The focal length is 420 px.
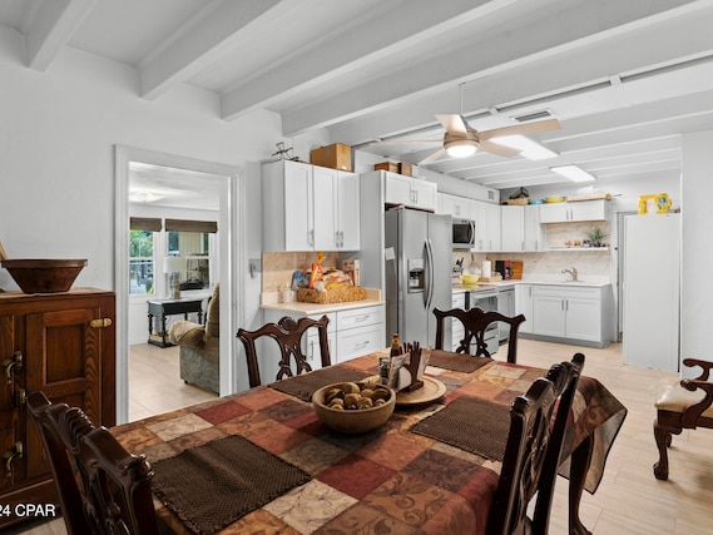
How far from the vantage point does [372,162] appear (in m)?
4.59

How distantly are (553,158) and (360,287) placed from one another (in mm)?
2791

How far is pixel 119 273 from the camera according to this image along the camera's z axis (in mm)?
2891

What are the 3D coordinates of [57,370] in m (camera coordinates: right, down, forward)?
(-1.58, 0.54, 2.26)

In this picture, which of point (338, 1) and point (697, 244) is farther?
point (697, 244)

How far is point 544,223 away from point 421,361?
238 inches

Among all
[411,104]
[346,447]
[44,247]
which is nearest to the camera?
[346,447]

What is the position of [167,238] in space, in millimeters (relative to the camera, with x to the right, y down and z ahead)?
(-3280, -500, 7358)

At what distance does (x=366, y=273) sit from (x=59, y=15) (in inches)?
119

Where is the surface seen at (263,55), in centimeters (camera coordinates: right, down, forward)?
(-60, -137, 273)

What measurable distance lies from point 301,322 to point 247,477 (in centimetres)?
131

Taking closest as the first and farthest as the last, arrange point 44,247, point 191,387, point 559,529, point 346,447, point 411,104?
point 346,447 → point 559,529 → point 44,247 → point 411,104 → point 191,387

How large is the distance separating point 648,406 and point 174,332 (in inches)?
183

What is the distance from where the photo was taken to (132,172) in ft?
16.0

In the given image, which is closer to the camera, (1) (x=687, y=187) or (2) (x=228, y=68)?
(2) (x=228, y=68)

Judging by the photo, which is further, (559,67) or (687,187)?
(687,187)

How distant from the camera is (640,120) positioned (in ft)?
11.5

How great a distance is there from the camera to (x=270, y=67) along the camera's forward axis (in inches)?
114

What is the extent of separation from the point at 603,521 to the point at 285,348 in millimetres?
1852

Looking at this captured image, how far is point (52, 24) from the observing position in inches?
83.0

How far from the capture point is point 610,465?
267cm

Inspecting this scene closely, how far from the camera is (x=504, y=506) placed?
103 centimetres

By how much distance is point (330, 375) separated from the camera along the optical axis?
78.4 inches
